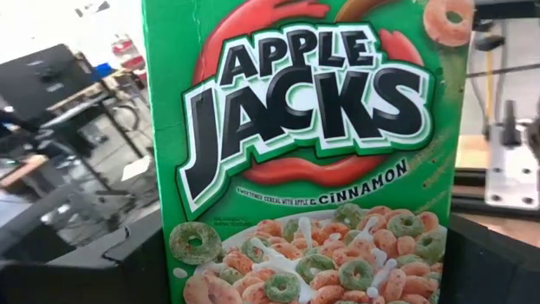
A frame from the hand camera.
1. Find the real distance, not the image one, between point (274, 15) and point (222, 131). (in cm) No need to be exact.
Around 3 centimeters
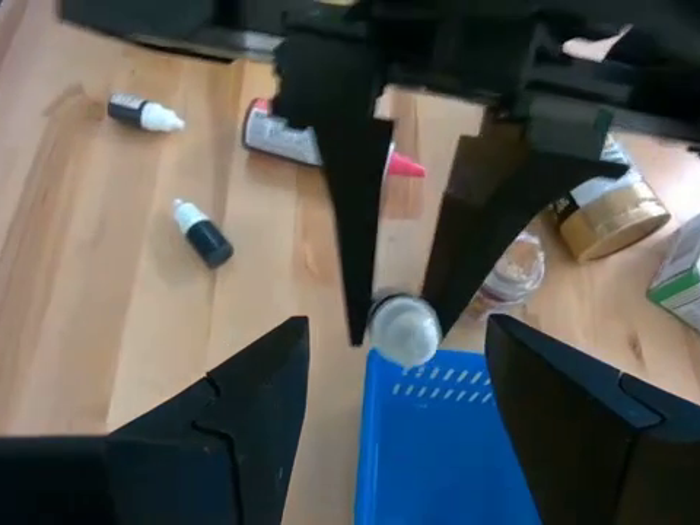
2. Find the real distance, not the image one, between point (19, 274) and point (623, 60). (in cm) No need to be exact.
Around 31 centimeters
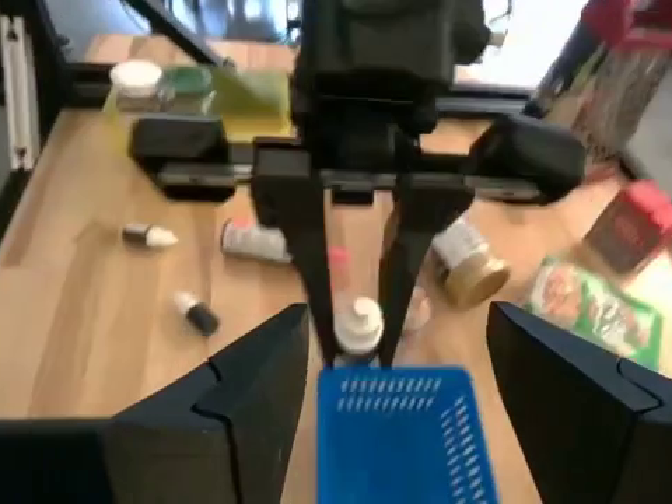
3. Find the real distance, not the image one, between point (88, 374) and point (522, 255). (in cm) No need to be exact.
Around 42 centimeters
